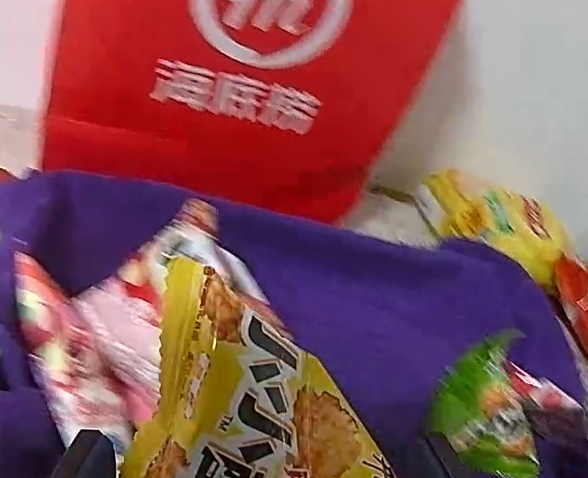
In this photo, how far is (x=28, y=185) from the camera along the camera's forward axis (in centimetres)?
26.6

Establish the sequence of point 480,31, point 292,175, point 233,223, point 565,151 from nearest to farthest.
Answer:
point 233,223, point 292,175, point 480,31, point 565,151

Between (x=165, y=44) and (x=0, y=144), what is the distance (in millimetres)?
156

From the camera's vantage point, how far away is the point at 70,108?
0.964 feet

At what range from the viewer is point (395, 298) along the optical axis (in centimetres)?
34.6

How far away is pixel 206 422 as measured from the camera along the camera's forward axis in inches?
3.46

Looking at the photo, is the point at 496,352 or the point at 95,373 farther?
the point at 496,352

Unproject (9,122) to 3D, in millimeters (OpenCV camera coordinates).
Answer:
(-217, -96, 366)

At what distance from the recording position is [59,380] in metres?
0.178

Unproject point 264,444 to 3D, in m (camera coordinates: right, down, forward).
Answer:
(-0.005, 0.036, 0.090)

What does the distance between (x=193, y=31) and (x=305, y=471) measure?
0.249 metres

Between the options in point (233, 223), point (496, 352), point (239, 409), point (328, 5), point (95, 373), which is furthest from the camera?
point (233, 223)

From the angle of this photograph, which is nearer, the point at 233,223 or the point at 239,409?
the point at 239,409

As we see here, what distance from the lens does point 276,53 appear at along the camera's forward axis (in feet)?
0.961

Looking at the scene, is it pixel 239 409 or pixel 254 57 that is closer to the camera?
pixel 239 409

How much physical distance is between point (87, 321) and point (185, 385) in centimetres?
13.6

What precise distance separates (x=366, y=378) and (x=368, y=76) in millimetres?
177

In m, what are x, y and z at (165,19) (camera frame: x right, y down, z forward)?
(-0.068, -0.121, 0.268)

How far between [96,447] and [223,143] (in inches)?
10.08

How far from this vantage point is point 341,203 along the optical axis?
38.1cm

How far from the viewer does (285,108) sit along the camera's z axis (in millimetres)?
318

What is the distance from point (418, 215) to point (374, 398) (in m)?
0.252

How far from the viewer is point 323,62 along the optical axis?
302 mm
